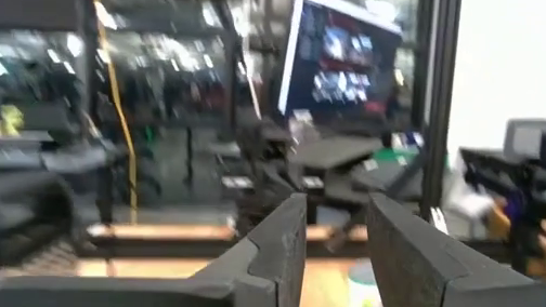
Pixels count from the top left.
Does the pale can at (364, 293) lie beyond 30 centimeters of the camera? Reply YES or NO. YES
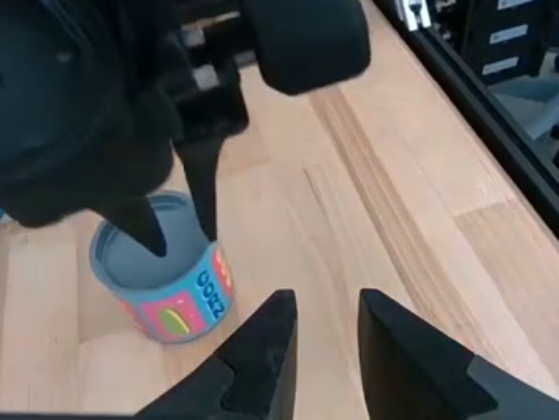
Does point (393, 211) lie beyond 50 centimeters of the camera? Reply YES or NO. NO
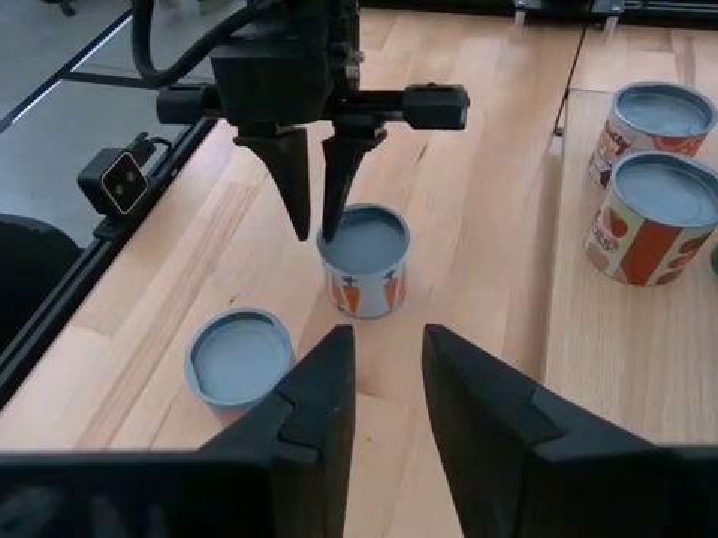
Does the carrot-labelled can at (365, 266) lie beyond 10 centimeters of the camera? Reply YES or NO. YES
